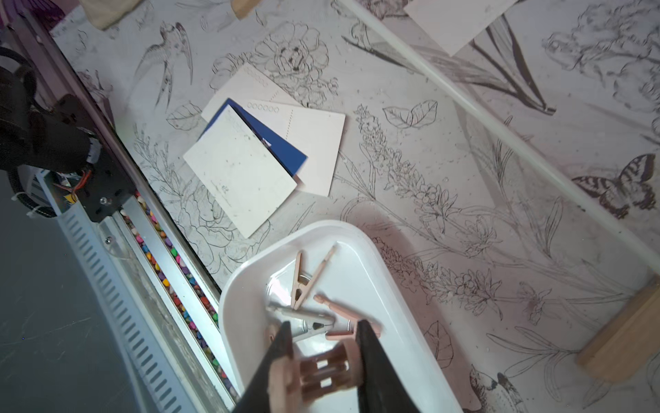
Distance the end effector must still advance to come level with the white tray located at (x=235, y=304)?
Still 102 mm.
sideways move needed to align with the white tray located at (x=235, y=304)?
That's 90 mm left.
